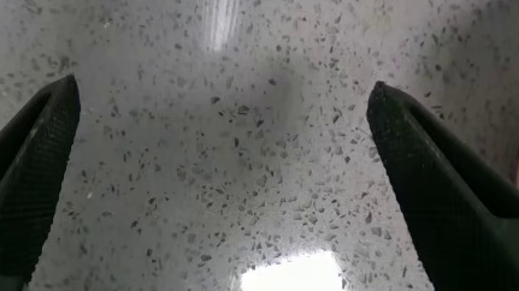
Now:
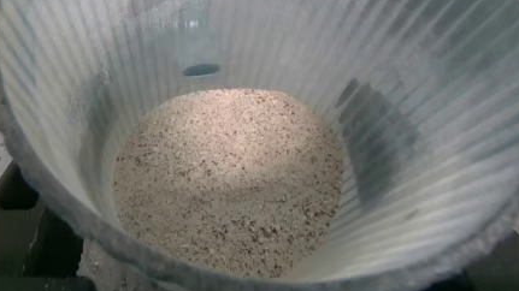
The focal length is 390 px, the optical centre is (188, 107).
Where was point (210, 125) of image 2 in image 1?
out of view
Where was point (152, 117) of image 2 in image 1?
out of view
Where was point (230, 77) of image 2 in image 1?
out of view
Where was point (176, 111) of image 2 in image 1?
out of view
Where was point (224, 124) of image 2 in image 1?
out of view
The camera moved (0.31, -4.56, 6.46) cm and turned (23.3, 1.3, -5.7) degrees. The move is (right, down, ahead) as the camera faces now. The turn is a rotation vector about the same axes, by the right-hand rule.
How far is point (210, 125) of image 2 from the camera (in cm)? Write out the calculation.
In image 1: out of view, so can't triangulate
Estimated depth ≈ 15.4 cm
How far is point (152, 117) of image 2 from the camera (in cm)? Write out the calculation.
In image 1: out of view, so can't triangulate
Estimated depth ≈ 15.6 cm
